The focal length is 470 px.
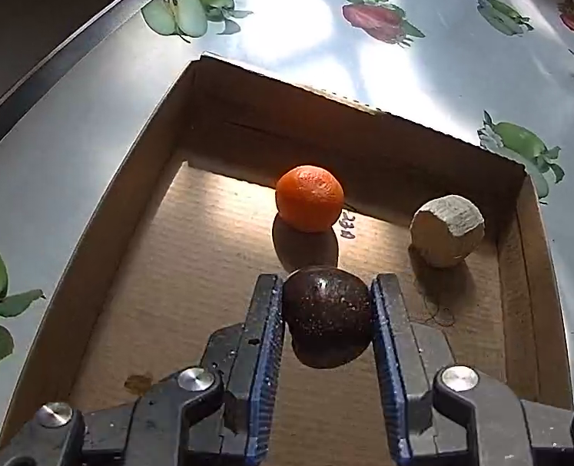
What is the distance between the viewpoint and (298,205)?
215mm

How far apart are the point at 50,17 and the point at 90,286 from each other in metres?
1.557

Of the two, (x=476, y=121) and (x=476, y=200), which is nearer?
(x=476, y=200)

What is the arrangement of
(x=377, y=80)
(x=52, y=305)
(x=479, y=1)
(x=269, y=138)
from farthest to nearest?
(x=479, y=1)
(x=377, y=80)
(x=269, y=138)
(x=52, y=305)

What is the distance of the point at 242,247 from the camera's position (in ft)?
0.717

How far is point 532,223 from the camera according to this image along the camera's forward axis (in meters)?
0.234

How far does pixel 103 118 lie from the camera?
0.227 metres

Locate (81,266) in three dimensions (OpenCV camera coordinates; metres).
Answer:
(-0.077, 0.014, 0.164)

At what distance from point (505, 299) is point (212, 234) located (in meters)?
0.158

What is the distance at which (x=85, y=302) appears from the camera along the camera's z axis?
17.1 centimetres

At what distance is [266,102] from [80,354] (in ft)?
0.513

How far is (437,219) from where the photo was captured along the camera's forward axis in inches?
8.71

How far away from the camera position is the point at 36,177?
0.197 meters

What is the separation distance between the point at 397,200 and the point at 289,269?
7.9 centimetres

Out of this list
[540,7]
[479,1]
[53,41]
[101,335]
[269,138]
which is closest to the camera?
[101,335]

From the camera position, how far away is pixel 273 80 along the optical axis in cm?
23.4

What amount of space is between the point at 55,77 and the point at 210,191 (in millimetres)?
105

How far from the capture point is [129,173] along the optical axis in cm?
19.2

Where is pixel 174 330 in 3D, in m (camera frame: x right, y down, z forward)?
(-0.046, 0.041, 0.190)

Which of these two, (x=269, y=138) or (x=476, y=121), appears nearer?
(x=269, y=138)

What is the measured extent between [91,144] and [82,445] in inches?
7.01

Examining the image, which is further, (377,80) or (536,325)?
(377,80)

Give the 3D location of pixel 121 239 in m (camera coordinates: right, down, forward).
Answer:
(-0.072, 0.004, 0.197)
